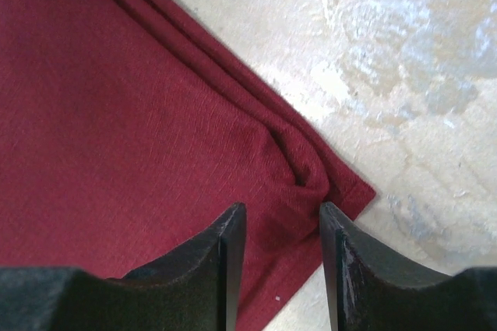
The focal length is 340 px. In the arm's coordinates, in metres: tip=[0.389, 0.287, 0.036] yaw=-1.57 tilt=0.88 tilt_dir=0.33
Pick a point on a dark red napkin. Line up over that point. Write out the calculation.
Dark red napkin: at (122, 132)
Where the gripper would land: (291, 204)
Error right in the picture ~ -0.107 m
Error up in the picture ~ 0.036 m
Picture right, in the arm's axes = (cos(yaw), sin(yaw)) = (cos(-1.57), sin(-1.57)) = (0.001, -1.000)
Picture up, in the arm's axes = (-sin(yaw), cos(yaw)) = (1.000, 0.001)
Move = error right * picture right + error up * picture up = -0.107 * (0.001, -1.000) + 0.036 * (1.000, 0.001) = (0.036, 0.107) m
New position = tip + move = (0.389, 0.287) + (0.036, 0.107) = (0.425, 0.394) m
Length of the move = sqrt(0.036**2 + 0.107**2) = 0.113 m
Already lined up (within 0.02 m)? 0.113 >= 0.02, so no
